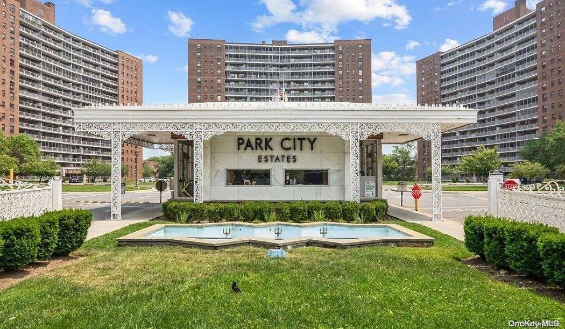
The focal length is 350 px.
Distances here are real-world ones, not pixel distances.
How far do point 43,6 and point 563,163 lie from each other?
109m

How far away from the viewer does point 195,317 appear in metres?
4.21

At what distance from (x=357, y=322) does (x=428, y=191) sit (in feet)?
139

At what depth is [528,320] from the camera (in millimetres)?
4070

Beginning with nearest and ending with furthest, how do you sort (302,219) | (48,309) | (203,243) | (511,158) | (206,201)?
(48,309) < (203,243) < (302,219) < (206,201) < (511,158)

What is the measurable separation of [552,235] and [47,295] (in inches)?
296

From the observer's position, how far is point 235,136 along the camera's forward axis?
17.7 m

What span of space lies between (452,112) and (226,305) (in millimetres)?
13420

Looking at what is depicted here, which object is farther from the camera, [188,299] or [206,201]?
[206,201]

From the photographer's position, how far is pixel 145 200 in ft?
86.5

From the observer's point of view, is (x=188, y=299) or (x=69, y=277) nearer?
(x=188, y=299)

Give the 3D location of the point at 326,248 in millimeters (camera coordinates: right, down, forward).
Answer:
(1093, 2086, 8719)

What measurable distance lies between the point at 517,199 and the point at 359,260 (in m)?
4.56

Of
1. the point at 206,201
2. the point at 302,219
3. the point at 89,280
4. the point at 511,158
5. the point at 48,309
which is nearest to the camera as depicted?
the point at 48,309

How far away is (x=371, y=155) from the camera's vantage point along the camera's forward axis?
65.1 ft

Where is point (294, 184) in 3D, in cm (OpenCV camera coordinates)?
(59, 103, 1788)

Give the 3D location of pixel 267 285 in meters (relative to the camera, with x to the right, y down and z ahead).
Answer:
(-0.23, 1.89, 5.45)

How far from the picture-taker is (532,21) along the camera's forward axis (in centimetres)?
7575

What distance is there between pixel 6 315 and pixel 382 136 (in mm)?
17404

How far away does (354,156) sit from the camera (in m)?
15.0

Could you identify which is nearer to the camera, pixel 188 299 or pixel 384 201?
pixel 188 299

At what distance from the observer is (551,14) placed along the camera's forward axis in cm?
7069

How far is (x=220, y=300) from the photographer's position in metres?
4.82
